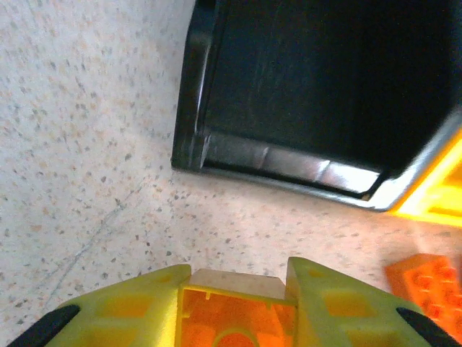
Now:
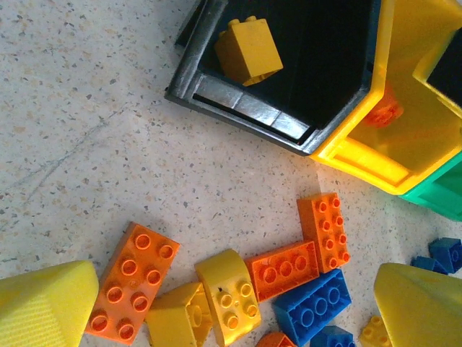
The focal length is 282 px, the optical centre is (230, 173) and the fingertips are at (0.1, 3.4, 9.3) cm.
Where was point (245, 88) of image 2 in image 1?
[271, 141]
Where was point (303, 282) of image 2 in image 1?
out of view
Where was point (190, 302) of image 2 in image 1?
out of view
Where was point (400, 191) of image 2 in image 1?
out of view
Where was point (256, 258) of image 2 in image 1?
out of view
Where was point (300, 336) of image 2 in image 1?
out of view
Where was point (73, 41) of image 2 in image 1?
[86, 122]
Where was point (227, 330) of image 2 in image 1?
out of view
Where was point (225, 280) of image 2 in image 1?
out of view
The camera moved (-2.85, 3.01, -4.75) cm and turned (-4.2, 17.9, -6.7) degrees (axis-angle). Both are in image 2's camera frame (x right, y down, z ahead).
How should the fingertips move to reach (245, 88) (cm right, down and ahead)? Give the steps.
Same point in image 1: (271, 141)
Lens distortion: small
Corrected for the turn = (271, 141) rotated by (4.2, -17.9, 6.7) degrees = (187, 120)
Parallax in x = 187 - 245 = -58 px
Pixels from centre = 187 - 230 = -43 px
Depth = (focal length * move right - pixels from centre * move ahead) / parallax = (282 * (-2.85) - (-43) * (-4.75)) / (-58) = (-803.7 - 204.25) / (-58) = -1007.95 / (-58) = 17.4 cm
Right of the camera = (x - centre x) * depth / focal length = (245 - 230) * 17.4 / 282 = 0.9 cm
Down from the camera = (y - centre y) * depth / focal length = (88 - 173) * 17.4 / 282 = -5.2 cm
From the fingertips = (right, down, depth) - fingertips = (0.9, -5.2, 17.4) - (0.1, 3.4, 9.3) = (0.8, -8.6, 8.1) cm
Between the fingers? no
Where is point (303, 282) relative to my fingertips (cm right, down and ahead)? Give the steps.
Same point in image 1: out of view, so can't triangulate
Estimated depth: about 22.8 cm
Right of the camera = (x - centre x) * depth / focal length = (303 - 230) * 22.8 / 282 = 5.9 cm
Down from the camera = (y - centre y) * depth / focal length = (282 - 173) * 22.8 / 282 = 8.8 cm
From the fingertips = (right, down, depth) - fingertips = (5.9, 8.8, 22.8) - (0.1, 3.4, 9.3) = (5.8, 5.4, 13.5) cm
Between the fingers? no
